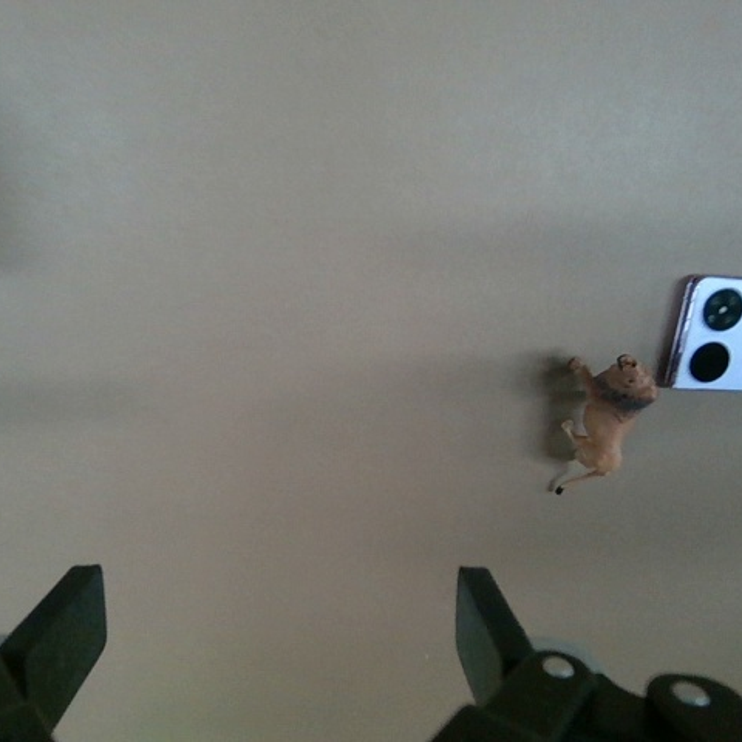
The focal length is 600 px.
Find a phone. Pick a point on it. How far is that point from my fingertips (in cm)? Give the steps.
Where the fingertips would meet: at (281, 604), depth ≈ 16.4 cm
Phone: at (731, 317), depth ≈ 43.4 cm
Forward = object depth - fingertip depth = 43.4 - 16.4 = 27.0 cm
Right of the fingertips ≈ 31.2 cm
Down from the fingertips ≈ -10.6 cm
Straight-line distance = sqrt(forward^2 + right^2 + down^2) = sqrt(27.0^2 + 31.2^2 + (-10.6)^2) = 42.6 cm
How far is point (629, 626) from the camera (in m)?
0.532
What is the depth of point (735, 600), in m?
0.530
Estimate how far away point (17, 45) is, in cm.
37.6
